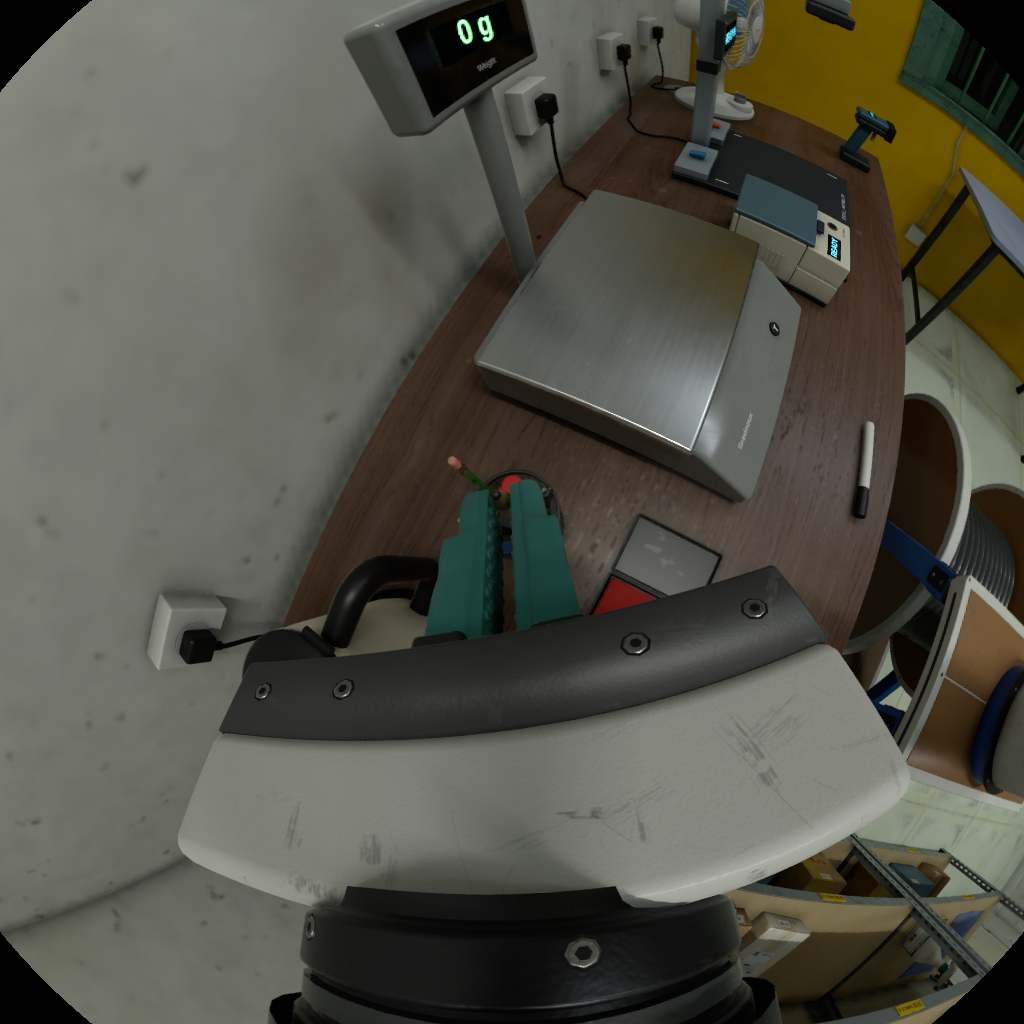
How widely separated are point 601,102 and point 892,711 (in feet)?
3.973

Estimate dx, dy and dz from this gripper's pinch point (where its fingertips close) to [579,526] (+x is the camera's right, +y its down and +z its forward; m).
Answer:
(0.078, 0.018, 0.288)

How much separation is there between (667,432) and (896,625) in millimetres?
513

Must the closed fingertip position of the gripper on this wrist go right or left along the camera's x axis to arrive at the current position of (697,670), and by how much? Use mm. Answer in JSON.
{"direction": "right", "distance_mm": 29}

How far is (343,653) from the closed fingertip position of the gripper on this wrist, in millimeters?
191

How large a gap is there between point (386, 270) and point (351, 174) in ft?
0.449

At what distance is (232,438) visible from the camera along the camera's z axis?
33.2 cm

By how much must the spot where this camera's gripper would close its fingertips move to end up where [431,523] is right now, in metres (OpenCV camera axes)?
(-0.095, 0.015, 0.323)

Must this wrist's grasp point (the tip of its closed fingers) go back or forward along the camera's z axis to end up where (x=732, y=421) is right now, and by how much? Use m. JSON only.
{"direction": "forward", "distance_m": 0.202}

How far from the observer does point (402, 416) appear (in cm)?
51.0

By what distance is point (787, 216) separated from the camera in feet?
1.132

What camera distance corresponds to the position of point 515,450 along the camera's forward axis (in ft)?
1.544

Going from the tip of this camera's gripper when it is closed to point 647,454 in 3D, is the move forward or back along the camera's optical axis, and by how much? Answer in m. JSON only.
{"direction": "forward", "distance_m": 0.261}

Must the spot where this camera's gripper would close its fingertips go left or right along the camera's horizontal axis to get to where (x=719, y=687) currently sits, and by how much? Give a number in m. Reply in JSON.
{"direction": "right", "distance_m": 0.030}

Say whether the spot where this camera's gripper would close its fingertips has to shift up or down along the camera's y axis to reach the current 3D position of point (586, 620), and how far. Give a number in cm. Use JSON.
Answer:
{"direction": "down", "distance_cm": 1.9}

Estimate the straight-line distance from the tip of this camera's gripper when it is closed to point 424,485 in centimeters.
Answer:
35.1

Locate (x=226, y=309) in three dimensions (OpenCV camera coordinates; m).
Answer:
(-0.252, -0.179, 0.257)

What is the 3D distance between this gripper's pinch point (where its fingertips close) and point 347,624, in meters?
0.177

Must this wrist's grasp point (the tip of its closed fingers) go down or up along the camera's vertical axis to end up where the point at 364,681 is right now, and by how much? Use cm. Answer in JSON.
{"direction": "down", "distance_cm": 3.1}

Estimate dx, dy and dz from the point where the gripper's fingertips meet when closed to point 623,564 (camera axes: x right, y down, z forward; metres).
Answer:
(0.124, 0.059, 0.269)
